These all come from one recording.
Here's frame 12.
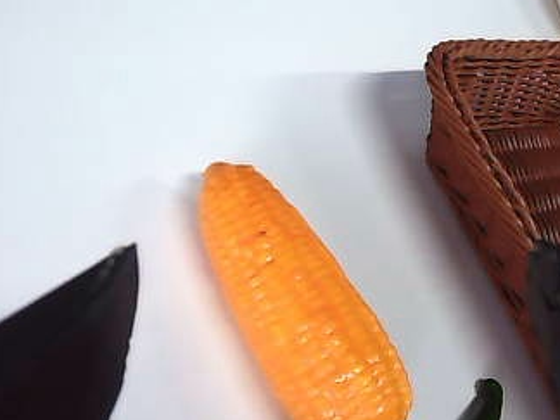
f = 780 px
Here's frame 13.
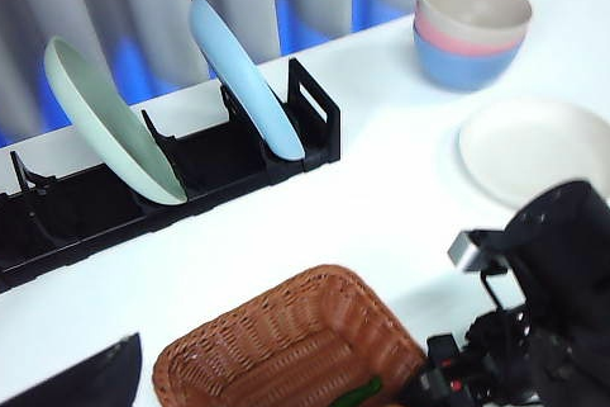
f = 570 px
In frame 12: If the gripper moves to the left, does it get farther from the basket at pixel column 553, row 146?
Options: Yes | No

Yes

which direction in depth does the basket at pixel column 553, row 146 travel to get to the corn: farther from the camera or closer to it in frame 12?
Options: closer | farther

closer

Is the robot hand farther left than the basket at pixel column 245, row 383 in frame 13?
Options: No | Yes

No

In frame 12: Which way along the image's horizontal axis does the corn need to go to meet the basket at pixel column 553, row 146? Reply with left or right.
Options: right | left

right

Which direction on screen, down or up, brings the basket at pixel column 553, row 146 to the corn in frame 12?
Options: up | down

down

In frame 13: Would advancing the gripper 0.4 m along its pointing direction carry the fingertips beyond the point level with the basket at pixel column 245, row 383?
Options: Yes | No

Yes

